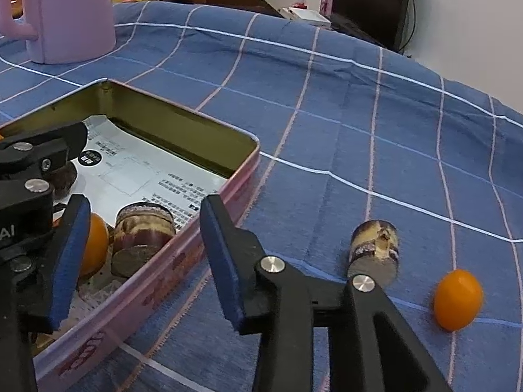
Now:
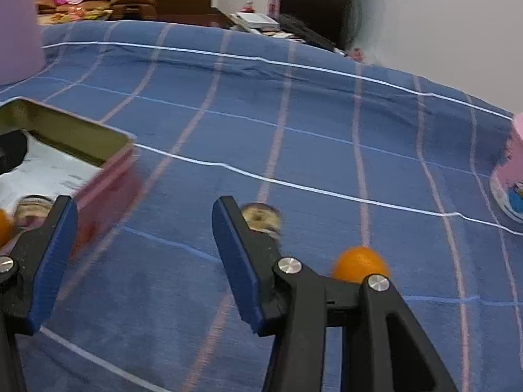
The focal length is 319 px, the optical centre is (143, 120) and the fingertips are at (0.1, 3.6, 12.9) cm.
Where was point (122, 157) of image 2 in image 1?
[249, 163]
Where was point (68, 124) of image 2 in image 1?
[161, 114]
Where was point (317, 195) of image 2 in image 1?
[414, 212]
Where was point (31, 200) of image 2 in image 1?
[143, 209]
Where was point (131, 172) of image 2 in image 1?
[251, 179]
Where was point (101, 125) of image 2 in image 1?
[211, 120]
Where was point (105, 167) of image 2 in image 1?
[235, 173]
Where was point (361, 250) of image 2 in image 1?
[460, 273]
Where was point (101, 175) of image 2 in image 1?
[232, 181]
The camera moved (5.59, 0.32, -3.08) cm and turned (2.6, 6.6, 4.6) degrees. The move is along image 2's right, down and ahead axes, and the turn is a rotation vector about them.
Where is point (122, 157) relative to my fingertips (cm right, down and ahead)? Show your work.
Match in image 1: (249, 163)
Lens distortion: small
Corrected for the turn = (249, 163) rotated by (-2.6, -6.6, -4.6) degrees = (214, 169)
Shift in x = 214 - 122 = 92 px
Pixels from centre = 214 - 143 = 71 px
Depth = (focal length * move right - pixels from centre * move ahead) / shift = (319 * 5.59 - 71 * (-3.08)) / 92 = (1783.21 - (-218.68)) / 92 = 2001.89 / 92 = 21.8 cm
Right of the camera = (x - centre x) * depth / focal length = (122 - 143) * 21.8 / 319 = -1.4 cm
Down from the camera = (y - centre y) * depth / focal length = (157 - 120) * 21.8 / 319 = 2.5 cm
Offset = (right, down, depth) - fingertips = (-1.4, 2.5, 21.8) - (0.1, 3.6, 12.9) = (-1.5, -1.1, 8.9) cm
If I closed now, would that point be between the fingertips? no
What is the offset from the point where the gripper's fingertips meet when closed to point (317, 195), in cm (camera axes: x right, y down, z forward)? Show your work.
Match in image 1: (414, 212)
Lens distortion: too large to triangulate
Depth by eye ≈ 22.5 cm
Right of the camera ≈ 14.1 cm
Down from the camera ≈ 6.1 cm
Offset = (right, down, depth) - fingertips = (14.1, 6.1, 22.5) - (0.1, 3.6, 12.9) = (14.0, 2.5, 9.6) cm
If I closed now, would that point be between the fingertips? no
